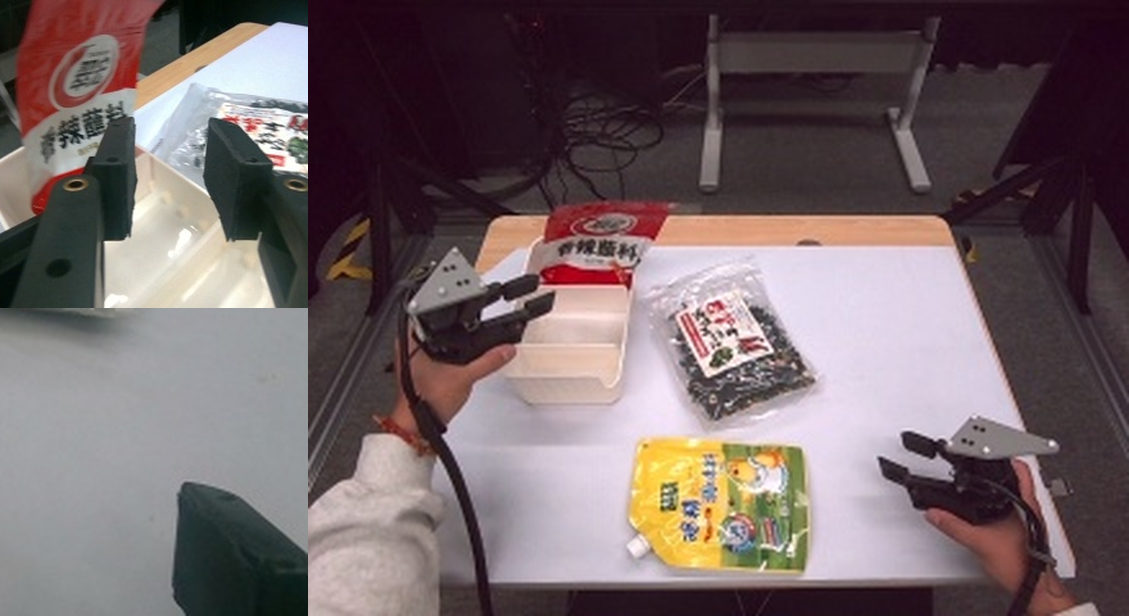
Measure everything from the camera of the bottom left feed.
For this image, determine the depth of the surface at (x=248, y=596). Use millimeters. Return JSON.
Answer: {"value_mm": 76}
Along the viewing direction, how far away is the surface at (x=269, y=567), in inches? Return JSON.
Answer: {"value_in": 2.9}
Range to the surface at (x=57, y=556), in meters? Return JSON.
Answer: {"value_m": 0.151}
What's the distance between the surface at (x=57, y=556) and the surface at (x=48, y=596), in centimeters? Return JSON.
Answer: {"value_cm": 1.4}
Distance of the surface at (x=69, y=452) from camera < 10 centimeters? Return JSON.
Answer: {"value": false}
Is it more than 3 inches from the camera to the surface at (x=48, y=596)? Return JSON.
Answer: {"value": true}
